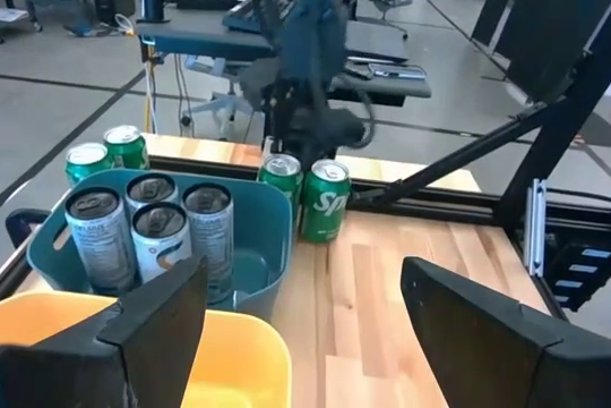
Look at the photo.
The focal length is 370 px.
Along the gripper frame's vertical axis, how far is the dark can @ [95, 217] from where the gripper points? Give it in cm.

7.7 cm down

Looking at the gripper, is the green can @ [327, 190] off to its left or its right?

right

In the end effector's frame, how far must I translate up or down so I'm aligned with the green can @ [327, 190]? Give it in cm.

9.7 cm down

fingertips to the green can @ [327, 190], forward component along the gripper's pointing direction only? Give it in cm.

approximately 39.3 cm

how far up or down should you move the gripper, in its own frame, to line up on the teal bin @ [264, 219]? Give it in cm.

13.1 cm down

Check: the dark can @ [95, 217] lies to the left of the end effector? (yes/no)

yes

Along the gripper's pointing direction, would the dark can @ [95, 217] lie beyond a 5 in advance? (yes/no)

yes

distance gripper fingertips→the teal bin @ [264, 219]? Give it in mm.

approximately 395 mm

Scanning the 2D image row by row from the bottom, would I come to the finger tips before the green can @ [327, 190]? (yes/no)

yes

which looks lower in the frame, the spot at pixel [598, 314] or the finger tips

the spot at pixel [598, 314]

